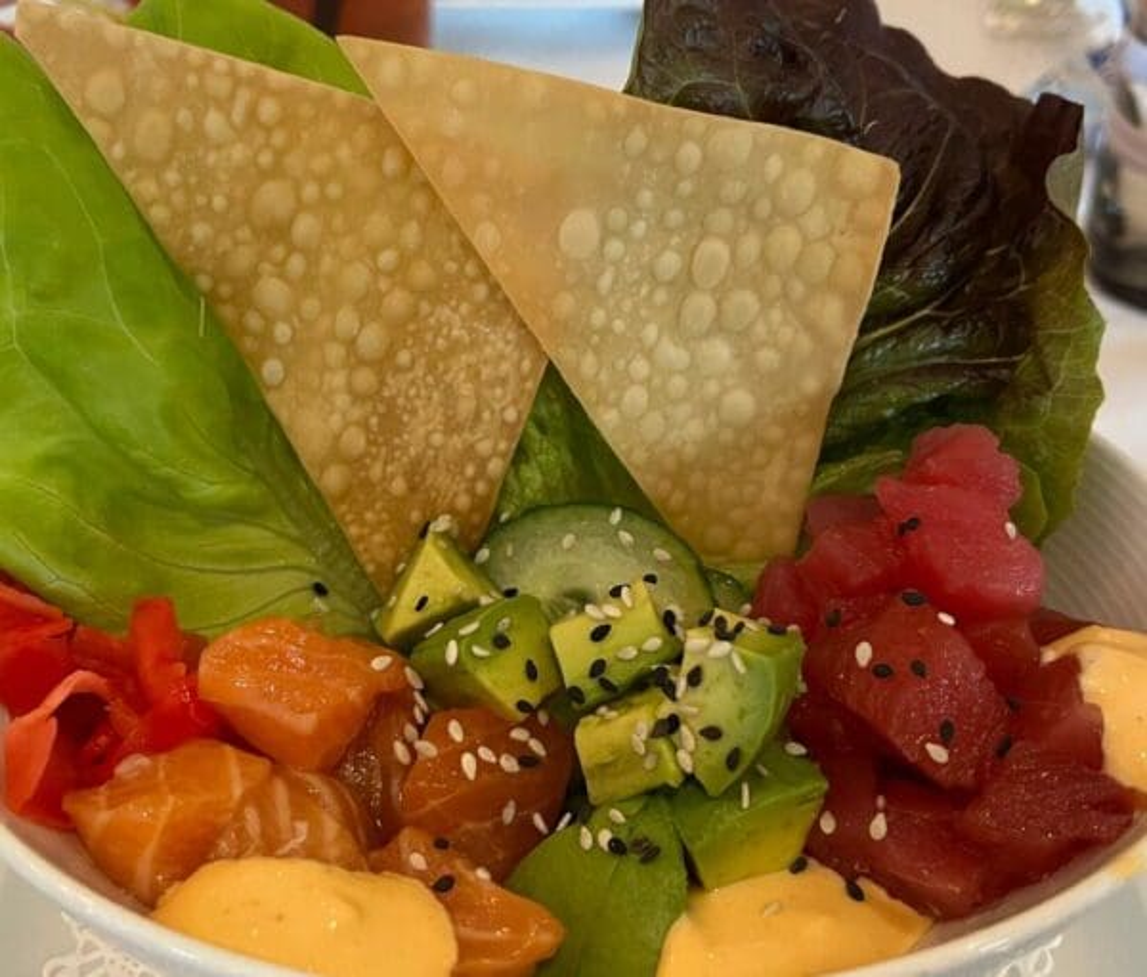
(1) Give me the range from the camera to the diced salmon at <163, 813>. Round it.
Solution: The camera is 12 in from the diced salmon at <163, 813>.
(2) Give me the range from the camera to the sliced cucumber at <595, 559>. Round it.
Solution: The camera is 14 in from the sliced cucumber at <595, 559>.
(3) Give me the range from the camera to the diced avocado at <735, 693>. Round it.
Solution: The camera is 13 in from the diced avocado at <735, 693>.
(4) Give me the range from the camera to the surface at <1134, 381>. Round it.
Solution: The camera is 19 in from the surface at <1134, 381>.
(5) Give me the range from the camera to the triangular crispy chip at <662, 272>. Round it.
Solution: The camera is 15 in from the triangular crispy chip at <662, 272>.
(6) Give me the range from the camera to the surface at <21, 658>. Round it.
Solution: The camera is 13 in from the surface at <21, 658>.
